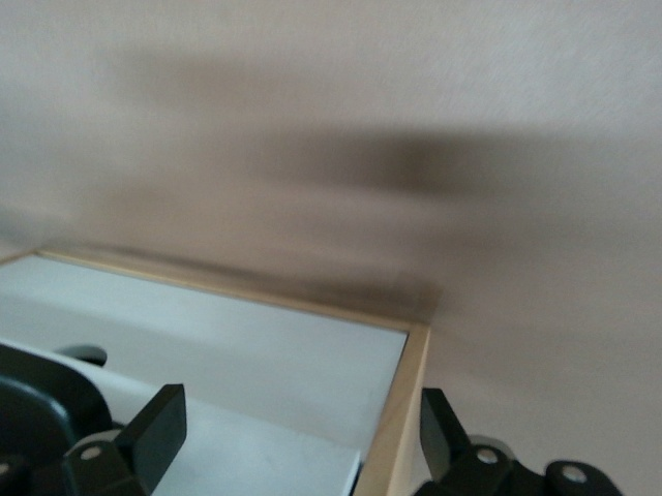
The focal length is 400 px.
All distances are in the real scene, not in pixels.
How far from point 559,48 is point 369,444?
196 mm

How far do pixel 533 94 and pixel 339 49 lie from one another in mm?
100

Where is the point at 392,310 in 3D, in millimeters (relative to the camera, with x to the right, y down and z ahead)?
(37, 38, 253)

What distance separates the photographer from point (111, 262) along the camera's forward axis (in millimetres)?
320

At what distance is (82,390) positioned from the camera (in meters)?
0.161

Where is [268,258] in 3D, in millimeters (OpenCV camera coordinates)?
(-44, 6, 272)

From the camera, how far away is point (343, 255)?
9.92 inches

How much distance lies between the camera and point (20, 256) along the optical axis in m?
0.323

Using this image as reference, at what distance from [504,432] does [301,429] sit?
152 mm

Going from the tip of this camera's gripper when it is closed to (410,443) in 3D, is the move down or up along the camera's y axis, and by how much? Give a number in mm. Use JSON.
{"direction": "down", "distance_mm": 34}

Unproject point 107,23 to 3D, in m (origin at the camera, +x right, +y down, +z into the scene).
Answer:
(-0.145, -0.145, 0.254)

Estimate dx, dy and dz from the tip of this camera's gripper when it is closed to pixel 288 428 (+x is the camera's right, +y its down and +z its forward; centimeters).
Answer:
(-0.8, 1.5, 0.3)

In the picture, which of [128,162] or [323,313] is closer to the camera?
[323,313]

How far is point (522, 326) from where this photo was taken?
229 millimetres

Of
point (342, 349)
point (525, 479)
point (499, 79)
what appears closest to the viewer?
point (525, 479)

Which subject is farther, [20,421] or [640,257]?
[640,257]

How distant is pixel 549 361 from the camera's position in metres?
0.230

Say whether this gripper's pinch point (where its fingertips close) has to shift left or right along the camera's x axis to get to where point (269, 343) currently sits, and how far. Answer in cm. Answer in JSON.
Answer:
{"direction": "left", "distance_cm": 2.6}

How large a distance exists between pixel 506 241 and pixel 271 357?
0.467 ft

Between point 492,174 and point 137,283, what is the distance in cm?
24.6

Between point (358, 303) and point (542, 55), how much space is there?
16.7 centimetres

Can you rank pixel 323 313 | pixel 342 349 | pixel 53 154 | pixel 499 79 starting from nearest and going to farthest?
1. pixel 499 79
2. pixel 342 349
3. pixel 323 313
4. pixel 53 154

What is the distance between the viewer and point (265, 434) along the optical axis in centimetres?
16.4

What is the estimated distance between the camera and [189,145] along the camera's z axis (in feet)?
0.865

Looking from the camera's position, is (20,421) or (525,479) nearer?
(525,479)

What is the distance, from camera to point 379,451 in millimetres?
161

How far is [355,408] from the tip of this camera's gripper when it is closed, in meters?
0.034
